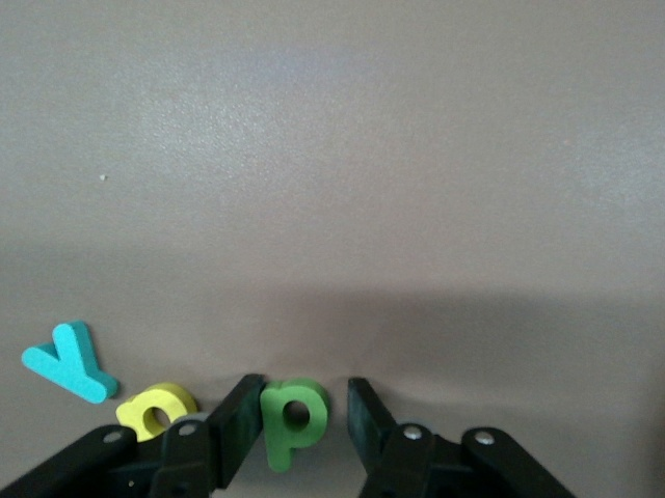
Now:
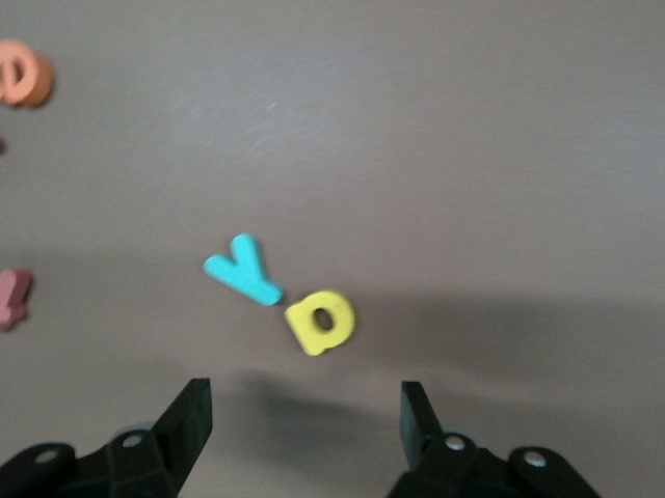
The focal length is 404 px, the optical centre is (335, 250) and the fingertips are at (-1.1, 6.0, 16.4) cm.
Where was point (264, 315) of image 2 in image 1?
[93, 414]
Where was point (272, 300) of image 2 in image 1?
[101, 397]
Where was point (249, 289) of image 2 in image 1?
[74, 386]
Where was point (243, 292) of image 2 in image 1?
[68, 388]
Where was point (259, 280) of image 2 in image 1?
[85, 375]
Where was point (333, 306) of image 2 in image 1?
[168, 406]
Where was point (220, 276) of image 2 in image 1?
[41, 370]
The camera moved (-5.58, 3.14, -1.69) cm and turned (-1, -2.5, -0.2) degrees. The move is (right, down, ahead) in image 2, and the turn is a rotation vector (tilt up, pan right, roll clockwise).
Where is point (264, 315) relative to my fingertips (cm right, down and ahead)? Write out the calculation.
Same point in image 1: (93, 414)
Lens distortion: small
Corrected for the turn = (93, 414) rotated by (1, 2.5, 0.2) degrees = (117, 401)
Parallax in x = 117 − 264 = -147 px
Pixels from centre = 117 − 335 = -218 px
Depth = (focal length × move right − pixels from centre × move ahead) ÷ parallax = (404 × (-5.58) − (-218) × (-1.69)) ÷ (-147) = (-2254.32 − 368.42) ÷ (-147) = -2622.74 ÷ (-147) = 17.8 cm
Right of the camera = (x − centre x) × depth ÷ focal length = (264 − 335) × 17.8 ÷ 404 = -3.1 cm
Down from the camera = (y − centre y) × depth ÷ focal length = (315 − 250) × 17.8 ÷ 404 = 2.9 cm
From the fingertips = (right, down, depth) − fingertips = (-3.1, 2.9, 17.8) − (-1.1, 6.0, 16.4) = (-2.0, -3.1, 1.4) cm
Would closing now pinch that exact spot? no
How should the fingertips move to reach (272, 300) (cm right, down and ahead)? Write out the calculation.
Same point in image 1: (101, 397)
Lens distortion: small
Corrected for the turn = (101, 397) rotated by (1, 2.5, 0.2) degrees = (125, 385)
Parallax in x = 125 − 272 = -147 px
Pixels from centre = 125 − 335 = -210 px
Depth = (focal length × move right − pixels from centre × move ahead) ÷ parallax = (404 × (-5.58) − (-210) × (-1.69)) ÷ (-147) = (-2254.32 − 354.9) ÷ (-147) = -2609.22 ÷ (-147) = 17.7 cm
Right of the camera = (x − centre x) × depth ÷ focal length = (272 − 335) × 17.7 ÷ 404 = -2.8 cm
Down from the camera = (y − centre y) × depth ÷ focal length = (300 − 250) × 17.7 ÷ 404 = 2.2 cm
From the fingertips = (right, down, depth) − fingertips = (-2.8, 2.2, 17.7) − (-1.1, 6.0, 16.4) = (-1.7, -3.8, 1.3) cm
Would closing now pinch that exact spot? no
